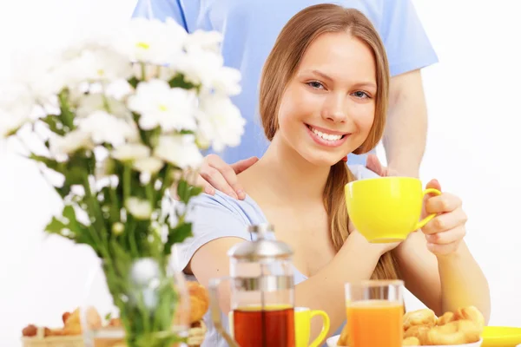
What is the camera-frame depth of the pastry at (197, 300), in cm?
96.1
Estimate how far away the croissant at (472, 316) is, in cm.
107.0
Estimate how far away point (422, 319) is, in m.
1.085
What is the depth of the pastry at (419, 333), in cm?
106.3
